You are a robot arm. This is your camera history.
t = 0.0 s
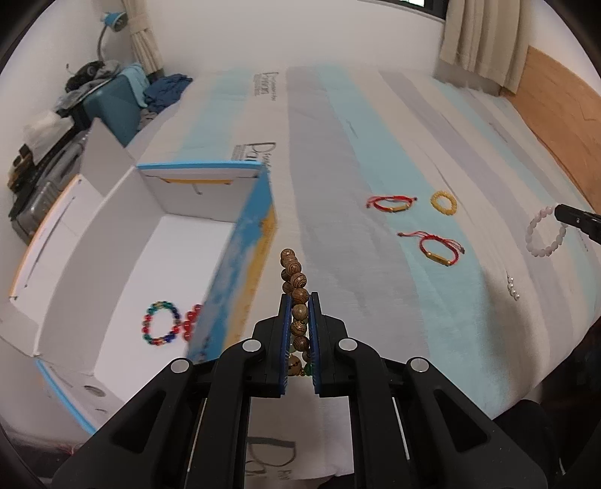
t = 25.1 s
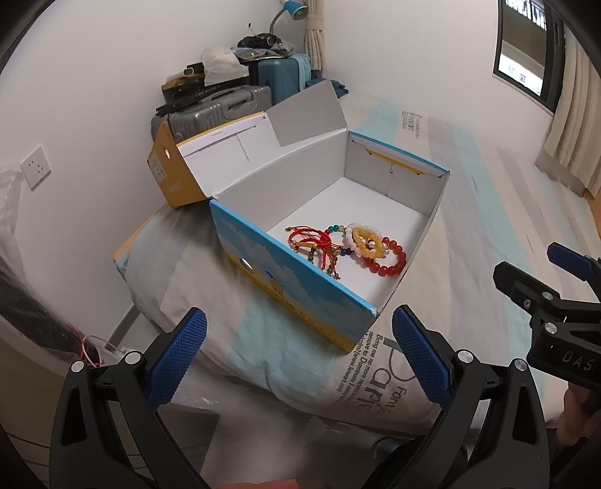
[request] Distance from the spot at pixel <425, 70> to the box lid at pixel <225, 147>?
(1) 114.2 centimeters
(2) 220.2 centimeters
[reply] (1) 114.2 centimeters
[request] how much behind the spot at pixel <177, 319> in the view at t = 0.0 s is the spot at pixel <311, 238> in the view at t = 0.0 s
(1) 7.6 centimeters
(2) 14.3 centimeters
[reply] (1) 7.6 centimeters
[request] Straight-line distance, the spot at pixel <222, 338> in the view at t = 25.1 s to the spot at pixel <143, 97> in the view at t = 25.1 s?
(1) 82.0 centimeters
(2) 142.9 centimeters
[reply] (1) 82.0 centimeters
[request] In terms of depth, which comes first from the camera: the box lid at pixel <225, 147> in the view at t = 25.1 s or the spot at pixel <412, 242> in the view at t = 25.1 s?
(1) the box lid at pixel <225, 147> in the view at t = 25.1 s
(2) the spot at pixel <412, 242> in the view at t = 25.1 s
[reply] (2) the spot at pixel <412, 242> in the view at t = 25.1 s
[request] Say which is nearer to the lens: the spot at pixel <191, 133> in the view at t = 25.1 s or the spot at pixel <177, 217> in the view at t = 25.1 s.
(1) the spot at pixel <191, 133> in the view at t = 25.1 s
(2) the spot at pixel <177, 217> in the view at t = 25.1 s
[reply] (2) the spot at pixel <177, 217> in the view at t = 25.1 s
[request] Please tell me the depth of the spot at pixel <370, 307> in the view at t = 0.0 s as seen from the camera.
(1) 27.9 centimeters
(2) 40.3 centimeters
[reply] (1) 27.9 centimeters
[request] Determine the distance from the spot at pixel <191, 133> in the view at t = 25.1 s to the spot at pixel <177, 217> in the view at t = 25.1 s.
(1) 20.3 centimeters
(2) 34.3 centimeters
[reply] (2) 34.3 centimeters
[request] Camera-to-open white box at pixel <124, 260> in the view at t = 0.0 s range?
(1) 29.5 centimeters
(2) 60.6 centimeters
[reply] (1) 29.5 centimeters
